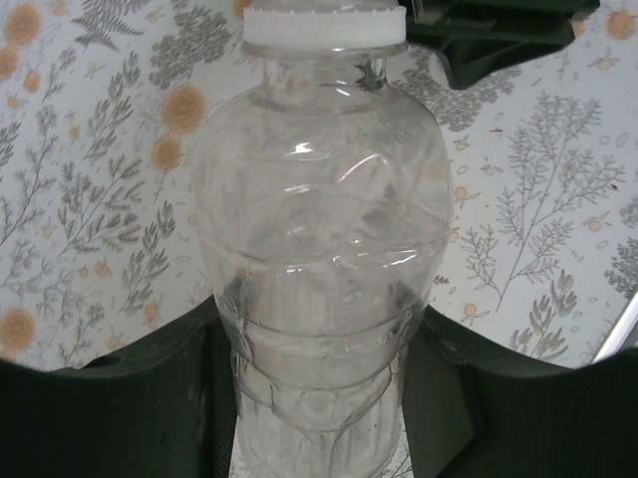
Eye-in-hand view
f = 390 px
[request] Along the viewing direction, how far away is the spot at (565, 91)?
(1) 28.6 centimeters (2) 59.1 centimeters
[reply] 1
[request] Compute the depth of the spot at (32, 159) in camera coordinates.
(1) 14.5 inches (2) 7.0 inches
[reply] 1
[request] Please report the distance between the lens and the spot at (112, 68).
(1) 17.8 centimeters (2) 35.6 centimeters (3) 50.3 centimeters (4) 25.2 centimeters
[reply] 2
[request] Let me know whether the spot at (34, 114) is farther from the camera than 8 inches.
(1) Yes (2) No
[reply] 1
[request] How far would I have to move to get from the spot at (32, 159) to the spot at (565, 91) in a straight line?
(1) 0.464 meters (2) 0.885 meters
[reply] 1
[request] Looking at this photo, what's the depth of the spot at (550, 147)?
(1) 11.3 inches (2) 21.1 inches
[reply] 1
